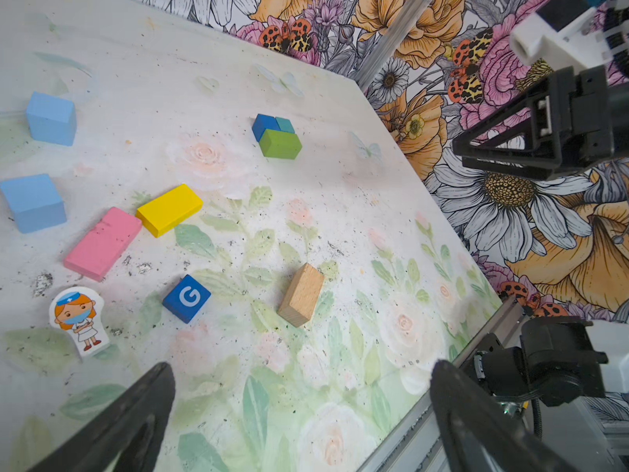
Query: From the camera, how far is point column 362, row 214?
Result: 0.49 m
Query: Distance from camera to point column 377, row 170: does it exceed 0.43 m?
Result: yep
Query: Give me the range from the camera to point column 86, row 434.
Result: 0.06 m
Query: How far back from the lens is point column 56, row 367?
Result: 0.19 m
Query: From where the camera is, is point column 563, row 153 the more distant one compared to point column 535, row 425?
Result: nope
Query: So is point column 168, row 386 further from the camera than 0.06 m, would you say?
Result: yep
